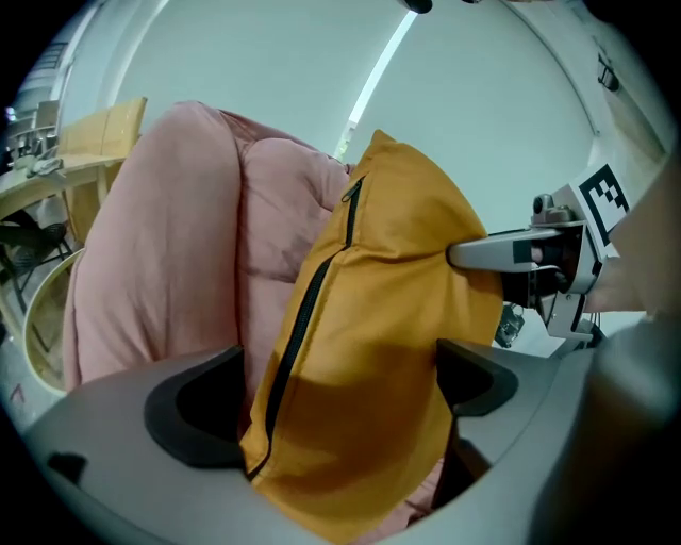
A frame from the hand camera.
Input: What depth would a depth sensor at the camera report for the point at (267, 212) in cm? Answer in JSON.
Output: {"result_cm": 19.9}
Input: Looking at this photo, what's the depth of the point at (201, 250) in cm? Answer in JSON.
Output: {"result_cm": 12.2}
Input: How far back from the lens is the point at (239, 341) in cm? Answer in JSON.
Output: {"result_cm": 18.6}
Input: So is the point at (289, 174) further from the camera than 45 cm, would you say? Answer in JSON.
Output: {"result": false}
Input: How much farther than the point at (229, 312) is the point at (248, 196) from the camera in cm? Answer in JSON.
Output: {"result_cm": 2.6}
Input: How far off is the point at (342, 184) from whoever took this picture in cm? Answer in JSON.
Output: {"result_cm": 25.1}
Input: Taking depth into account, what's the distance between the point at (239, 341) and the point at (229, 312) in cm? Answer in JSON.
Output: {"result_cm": 5.1}
